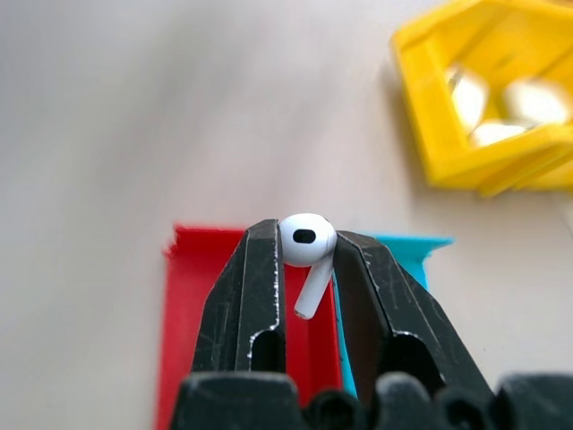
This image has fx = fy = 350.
In this image, is point (205, 38) over 41 cm away from the camera?
Answer: no
In this image, is point (181, 340) over 11 cm away from the camera?
Answer: yes
In this image, is point (517, 71) over 11 cm away from the camera?
Answer: yes
